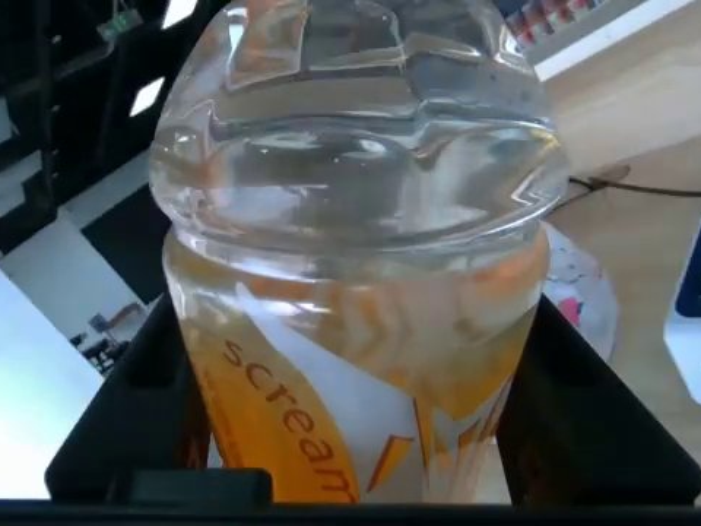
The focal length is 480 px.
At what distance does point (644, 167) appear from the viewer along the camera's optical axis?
1.733 feet

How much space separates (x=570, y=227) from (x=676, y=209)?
11.5 centimetres

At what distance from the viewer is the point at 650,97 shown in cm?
52.2

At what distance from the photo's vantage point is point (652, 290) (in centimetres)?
36.2

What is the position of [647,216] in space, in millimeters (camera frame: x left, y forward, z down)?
(-262, 446, -41)

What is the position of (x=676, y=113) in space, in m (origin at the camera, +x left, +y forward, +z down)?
(-0.333, 0.518, -0.154)

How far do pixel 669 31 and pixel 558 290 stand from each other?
311 millimetres

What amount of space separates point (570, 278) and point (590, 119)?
306mm

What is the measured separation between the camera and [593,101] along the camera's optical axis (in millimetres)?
561

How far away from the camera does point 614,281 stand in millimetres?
401

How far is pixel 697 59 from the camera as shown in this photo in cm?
47.8

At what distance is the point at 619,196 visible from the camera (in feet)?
1.678

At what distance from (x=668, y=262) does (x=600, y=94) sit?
26.0 centimetres

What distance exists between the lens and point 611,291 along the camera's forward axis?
0.365 m

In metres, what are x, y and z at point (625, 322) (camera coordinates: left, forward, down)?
(-0.193, 0.352, 0.042)

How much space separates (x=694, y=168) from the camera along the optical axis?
46.6 centimetres

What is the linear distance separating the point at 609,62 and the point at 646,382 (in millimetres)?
374
